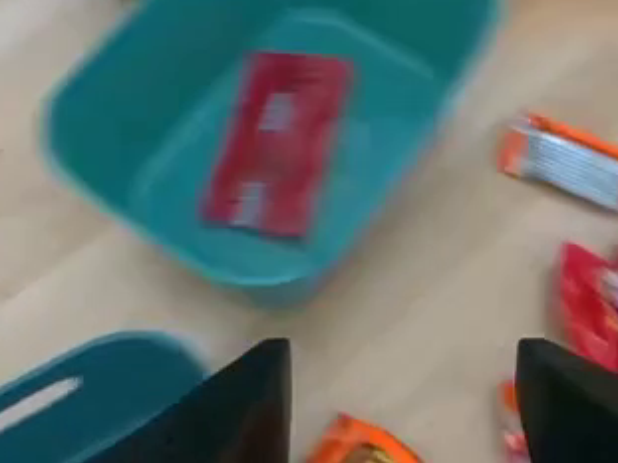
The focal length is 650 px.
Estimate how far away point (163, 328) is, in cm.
32.6
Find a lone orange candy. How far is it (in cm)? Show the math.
Pixel: (575, 163)
Endpoints: (560, 192), (583, 132)
Apparent size = sqrt((583 - 560)^2 + (192 - 132)^2) = 64 px
Real size ≈ 3.4 cm
Distance = focal length * real size / apparent size = 650 * 3.4 / 64 = 34.5 cm
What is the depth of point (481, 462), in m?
0.30
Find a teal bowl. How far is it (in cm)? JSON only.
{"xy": [42, 420], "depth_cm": 26.4}
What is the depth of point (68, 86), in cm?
28.5
